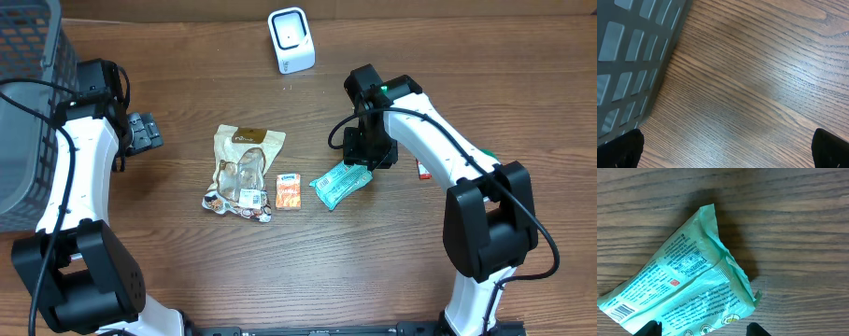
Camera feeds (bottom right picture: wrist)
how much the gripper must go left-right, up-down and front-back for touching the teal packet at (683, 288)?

left by 0.014 m; up by 0.002 m; forward by 0.036 m

